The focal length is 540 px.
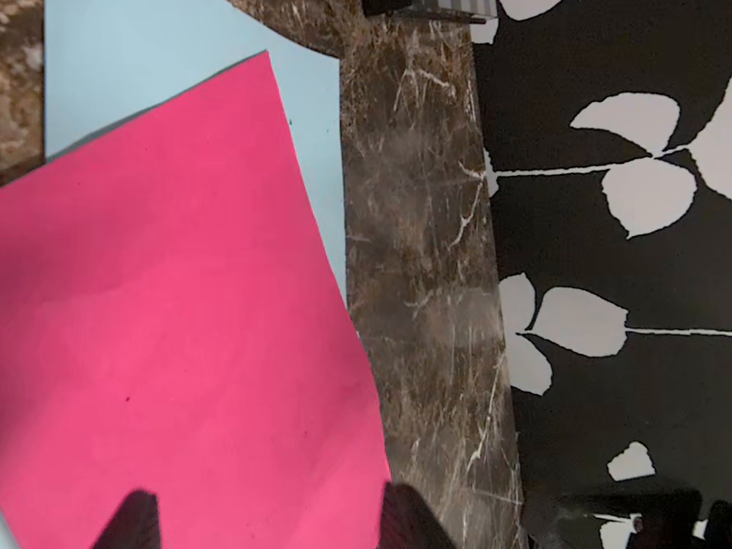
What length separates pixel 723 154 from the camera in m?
0.592

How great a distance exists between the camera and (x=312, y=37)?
0.753 feet

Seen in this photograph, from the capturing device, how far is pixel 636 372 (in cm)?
68.0

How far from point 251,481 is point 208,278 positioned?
0.212 feet

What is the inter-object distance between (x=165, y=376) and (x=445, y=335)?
0.947ft

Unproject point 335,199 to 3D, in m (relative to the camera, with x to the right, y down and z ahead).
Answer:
(-0.015, -0.032, 0.243)

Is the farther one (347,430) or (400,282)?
(400,282)

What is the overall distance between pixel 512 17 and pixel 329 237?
0.489 metres

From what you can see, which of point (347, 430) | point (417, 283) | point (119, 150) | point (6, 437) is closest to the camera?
point (6, 437)

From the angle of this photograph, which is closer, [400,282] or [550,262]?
[400,282]

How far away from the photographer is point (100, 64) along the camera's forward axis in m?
0.121

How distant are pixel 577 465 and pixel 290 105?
65.1 centimetres

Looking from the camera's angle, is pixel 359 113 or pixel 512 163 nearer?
pixel 359 113

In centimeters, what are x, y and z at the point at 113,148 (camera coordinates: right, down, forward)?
(-6.4, -3.0, 12.5)

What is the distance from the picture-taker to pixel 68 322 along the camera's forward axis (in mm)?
114

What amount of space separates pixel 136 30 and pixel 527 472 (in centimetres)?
73.5

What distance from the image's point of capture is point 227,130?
0.169 meters

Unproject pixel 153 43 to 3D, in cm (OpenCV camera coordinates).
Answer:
(-5.9, -6.1, 13.8)

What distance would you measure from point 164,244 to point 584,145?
579 mm

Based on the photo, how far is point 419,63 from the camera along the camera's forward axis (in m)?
0.378

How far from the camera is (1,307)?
0.099 meters

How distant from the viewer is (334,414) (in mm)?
232

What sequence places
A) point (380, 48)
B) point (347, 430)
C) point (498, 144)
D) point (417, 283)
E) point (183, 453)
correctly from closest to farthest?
1. point (183, 453)
2. point (347, 430)
3. point (380, 48)
4. point (417, 283)
5. point (498, 144)
